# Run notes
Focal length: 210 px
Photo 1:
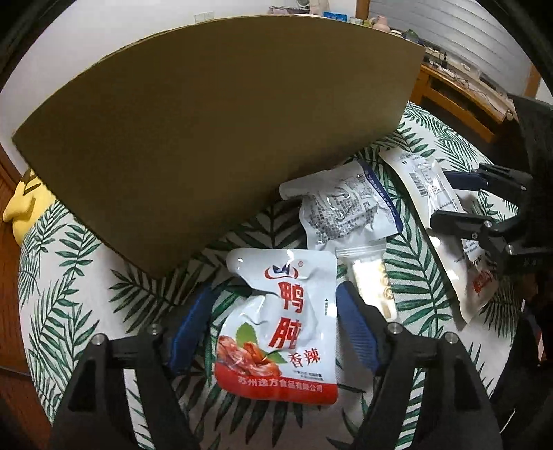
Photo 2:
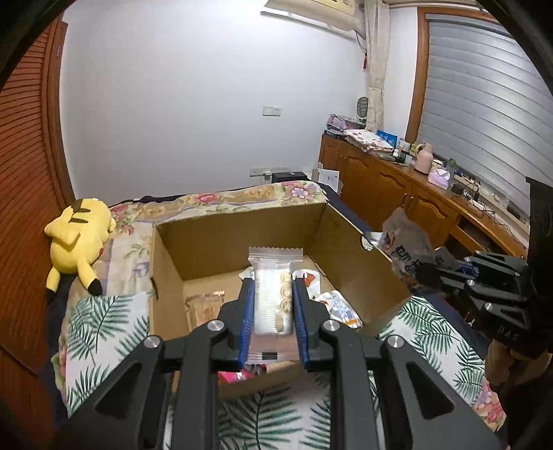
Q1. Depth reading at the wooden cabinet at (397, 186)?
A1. Close to 1337 mm.

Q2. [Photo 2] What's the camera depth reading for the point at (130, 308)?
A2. Close to 284 mm.

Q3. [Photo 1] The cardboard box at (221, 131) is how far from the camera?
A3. I'd say 77 mm.

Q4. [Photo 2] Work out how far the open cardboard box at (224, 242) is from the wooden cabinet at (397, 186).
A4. approx 1426 mm

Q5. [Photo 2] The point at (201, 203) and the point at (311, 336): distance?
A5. They're about 1120 mm apart.

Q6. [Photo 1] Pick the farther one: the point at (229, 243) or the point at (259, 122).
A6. It's the point at (229, 243).

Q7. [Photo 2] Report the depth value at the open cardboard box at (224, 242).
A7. It's 347 mm away.

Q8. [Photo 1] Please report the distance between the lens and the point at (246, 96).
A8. Depth: 71 mm.

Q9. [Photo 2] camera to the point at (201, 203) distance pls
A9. I'd say 1098 mm.

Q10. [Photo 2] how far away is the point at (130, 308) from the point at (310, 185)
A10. I'd say 1254 mm.

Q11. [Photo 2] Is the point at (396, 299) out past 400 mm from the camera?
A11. no

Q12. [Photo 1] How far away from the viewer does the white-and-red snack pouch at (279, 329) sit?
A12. About 92 mm from the camera.

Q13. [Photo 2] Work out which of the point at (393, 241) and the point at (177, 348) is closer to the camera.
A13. The point at (177, 348), it seems.

